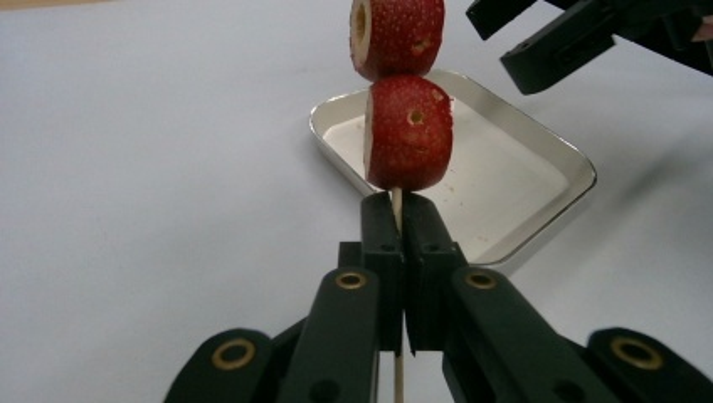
Of the two, the thin wooden skewer at x=397, y=200 and the surface at x=343, y=133, the one nearest the camera is the thin wooden skewer at x=397, y=200.
Out of the surface at x=41, y=276 and the surface at x=463, y=99, the one further from the camera is the surface at x=463, y=99.
The camera sees the surface at x=584, y=151 at a depth of 28 centimeters.
From the lens, the surface at x=140, y=239 is about 18 centimeters away.
